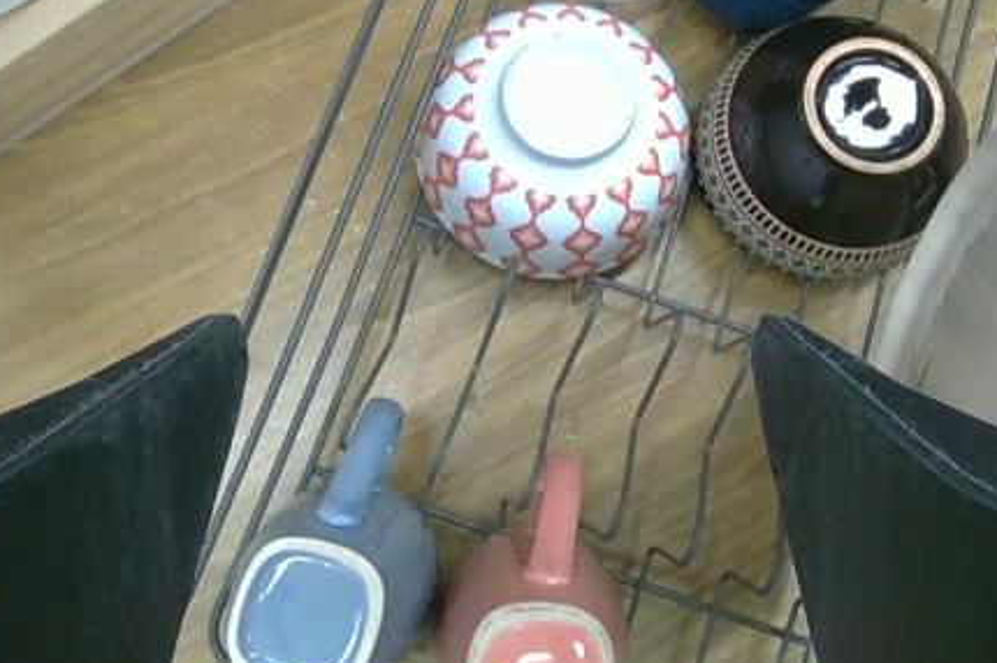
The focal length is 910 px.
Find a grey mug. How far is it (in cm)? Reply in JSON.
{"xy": [335, 578], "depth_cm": 26.3}
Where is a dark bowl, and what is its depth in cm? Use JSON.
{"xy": [831, 126], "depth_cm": 33.2}
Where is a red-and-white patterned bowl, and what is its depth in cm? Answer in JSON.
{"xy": [552, 142], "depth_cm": 32.8}
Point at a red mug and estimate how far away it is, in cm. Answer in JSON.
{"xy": [532, 640], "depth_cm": 25.9}
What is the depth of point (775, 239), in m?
0.358
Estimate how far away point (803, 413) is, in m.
0.124
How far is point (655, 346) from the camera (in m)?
0.394
